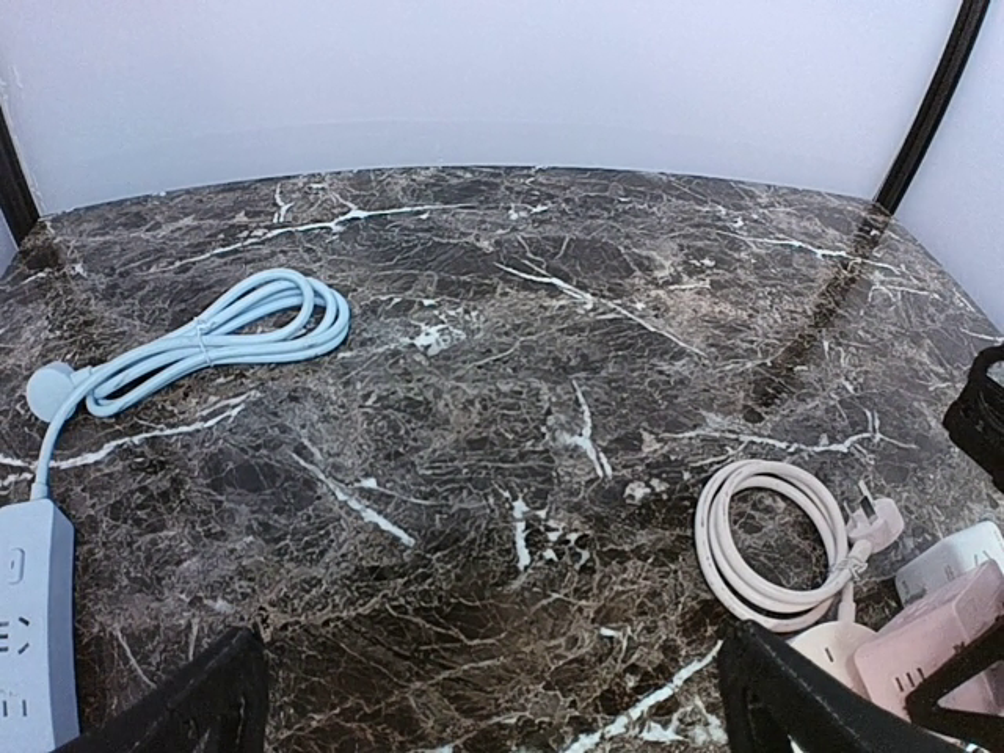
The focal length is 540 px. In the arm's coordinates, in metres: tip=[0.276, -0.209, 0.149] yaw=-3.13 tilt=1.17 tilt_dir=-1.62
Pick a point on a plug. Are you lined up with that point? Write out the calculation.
Plug: at (876, 524)
Where the gripper would land, going straight down: (455, 730)
Offset right in the picture ~ 0.226 m
Offset up in the picture ~ 0.079 m
Picture right, in the arm's axes = (cos(yaw), sin(yaw)) = (cos(-3.13), sin(-3.13)) = (-1.000, -0.012)
Picture up, in the arm's axes = (-sin(yaw), cos(yaw)) = (0.012, -1.000)
Move = offset right * picture right + offset up * picture up = 0.226 * (-1.000, -0.012) + 0.079 * (0.012, -1.000) = (-0.225, -0.082) m
New position = tip + move = (0.276, -0.209) + (-0.225, -0.082) = (0.051, -0.291) m
Length of the move = sqrt((-0.225)**2 + (-0.082)**2) = 0.239 m
Lined up (within 0.02 m)? 0.239 >= 0.02, so no
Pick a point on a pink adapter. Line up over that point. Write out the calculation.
Pink adapter: at (926, 636)
Where the gripper would land, going straight down: (455, 730)
Offset right in the picture ~ 0.176 m
Offset up in the picture ~ 0.002 m
Picture right, in the arm's axes = (cos(yaw), sin(yaw)) = (cos(-3.13), sin(-3.13)) = (-1.000, -0.012)
Picture up, in the arm's axes = (-sin(yaw), cos(yaw)) = (0.012, -1.000)
Move = offset right * picture right + offset up * picture up = 0.176 * (-1.000, -0.012) + 0.002 * (0.012, -1.000) = (-0.176, -0.004) m
New position = tip + move = (0.276, -0.209) + (-0.176, -0.004) = (0.100, -0.213) m
Length of the move = sqrt((-0.176)**2 + (-0.004)**2) = 0.176 m
Lined up already (within 0.02 m)? 0.176 >= 0.02, so no
